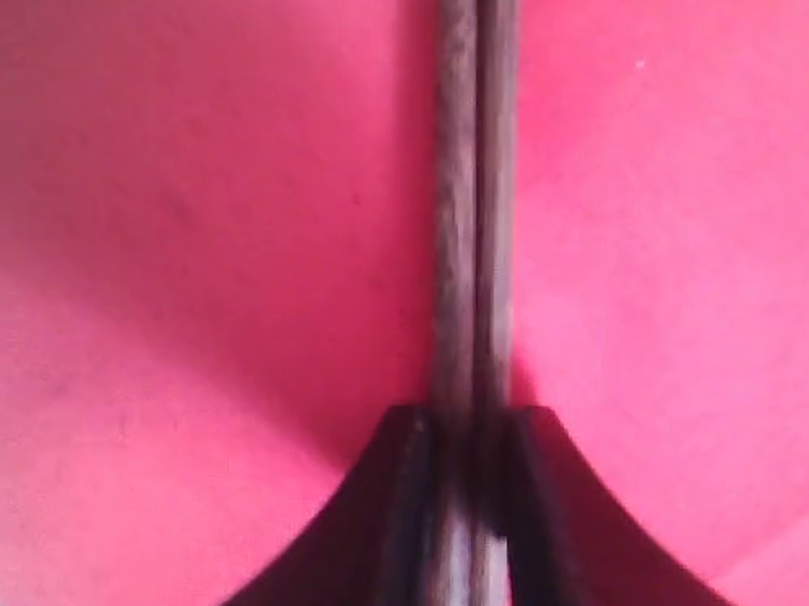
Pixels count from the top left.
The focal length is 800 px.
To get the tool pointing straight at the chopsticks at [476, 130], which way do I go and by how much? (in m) right by 0.002 meters, then up by 0.047 meters
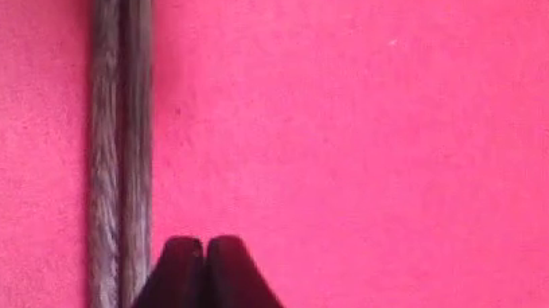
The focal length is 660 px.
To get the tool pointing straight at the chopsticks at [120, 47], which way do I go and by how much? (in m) left by 0.017 meters, then up by 0.031 meters
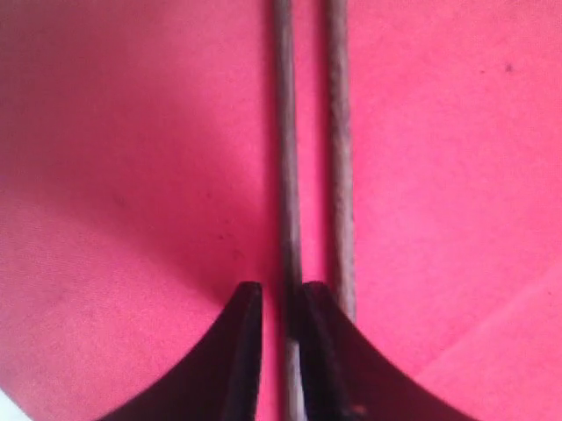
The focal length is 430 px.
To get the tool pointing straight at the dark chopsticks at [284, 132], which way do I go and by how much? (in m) right by 0.002 meters, then up by 0.043 meters
